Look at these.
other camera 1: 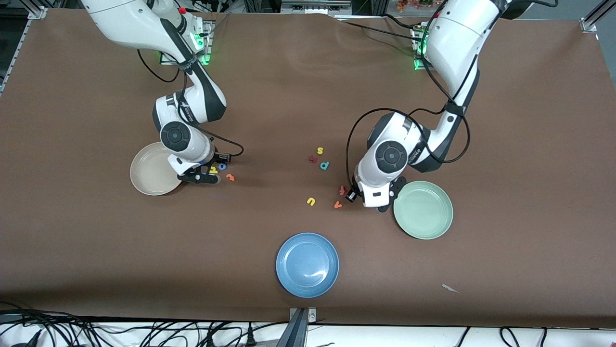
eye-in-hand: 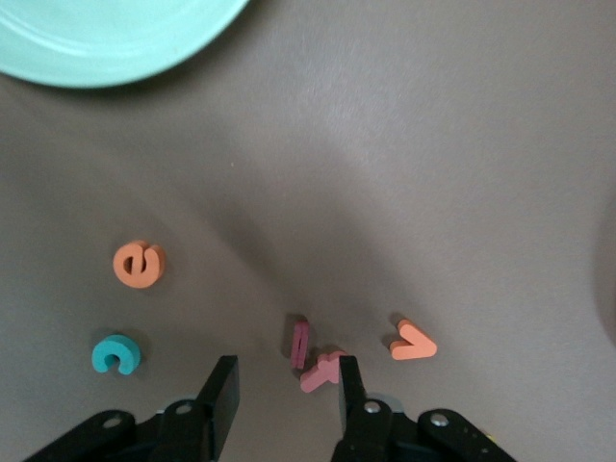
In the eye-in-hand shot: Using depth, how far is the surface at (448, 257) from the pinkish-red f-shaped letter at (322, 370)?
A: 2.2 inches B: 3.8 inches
B
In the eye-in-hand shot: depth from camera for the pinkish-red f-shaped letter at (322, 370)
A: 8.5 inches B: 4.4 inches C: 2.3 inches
A
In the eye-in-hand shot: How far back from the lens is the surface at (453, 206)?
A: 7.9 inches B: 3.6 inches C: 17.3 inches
A
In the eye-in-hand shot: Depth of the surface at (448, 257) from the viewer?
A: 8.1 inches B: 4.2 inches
A
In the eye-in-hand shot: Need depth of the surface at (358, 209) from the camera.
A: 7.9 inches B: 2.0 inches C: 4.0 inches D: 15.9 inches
A
